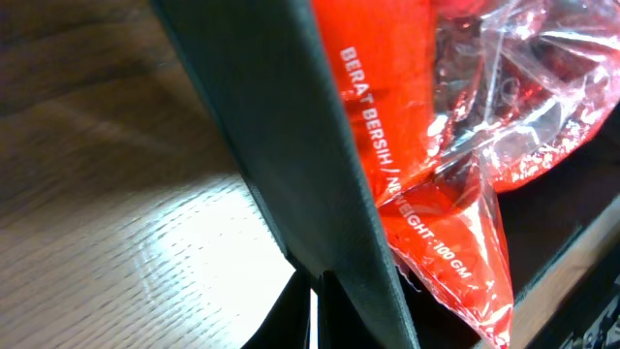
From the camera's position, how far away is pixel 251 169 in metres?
0.118

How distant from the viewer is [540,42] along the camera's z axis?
103 millimetres

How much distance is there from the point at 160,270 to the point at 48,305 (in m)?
0.034

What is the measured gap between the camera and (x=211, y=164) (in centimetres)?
11.7

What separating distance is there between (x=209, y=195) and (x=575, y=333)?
16.80 inches

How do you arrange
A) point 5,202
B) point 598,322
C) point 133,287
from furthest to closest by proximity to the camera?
point 598,322, point 133,287, point 5,202

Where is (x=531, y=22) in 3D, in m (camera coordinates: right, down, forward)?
(0.071, -0.049, 0.101)

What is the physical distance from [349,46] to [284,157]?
0.115 ft

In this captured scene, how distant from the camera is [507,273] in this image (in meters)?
0.097

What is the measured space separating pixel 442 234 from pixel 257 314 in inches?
3.81

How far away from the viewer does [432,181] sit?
96 millimetres

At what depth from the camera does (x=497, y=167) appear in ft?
0.342

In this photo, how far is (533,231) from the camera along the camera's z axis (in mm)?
116

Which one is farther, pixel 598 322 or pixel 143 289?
pixel 598 322

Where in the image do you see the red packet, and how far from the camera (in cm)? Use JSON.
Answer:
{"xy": [425, 126], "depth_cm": 8.9}

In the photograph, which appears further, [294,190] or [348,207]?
[294,190]

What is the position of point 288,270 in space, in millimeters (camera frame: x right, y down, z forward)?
(-11, 45, 148)

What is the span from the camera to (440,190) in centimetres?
9.5
